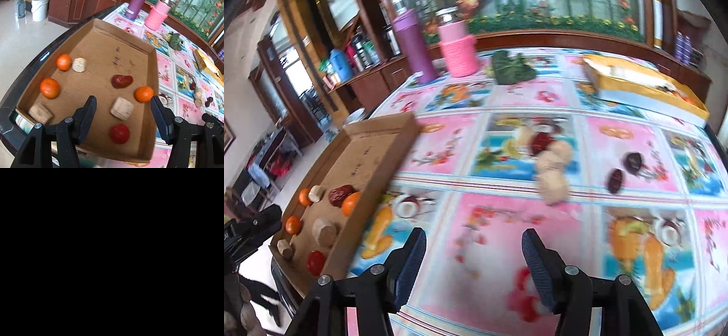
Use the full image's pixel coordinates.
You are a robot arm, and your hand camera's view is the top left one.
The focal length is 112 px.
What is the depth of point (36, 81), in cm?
13.4
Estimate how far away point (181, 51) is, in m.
0.51
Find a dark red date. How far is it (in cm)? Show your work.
Location: (121, 81)
Opposite edges: (111, 81), (133, 81)
Size in pixels = 133 − 111 = 22 px
True size ≈ 4.5 cm
Distance from the camera = focal length × true size ÷ size in pixels = 112 × 4.5 ÷ 22 = 22.9 cm
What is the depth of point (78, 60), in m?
0.20
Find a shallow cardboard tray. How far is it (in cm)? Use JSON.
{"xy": [104, 33], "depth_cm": 32.3}
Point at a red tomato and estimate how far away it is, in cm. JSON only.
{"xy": [119, 133], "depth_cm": 14.2}
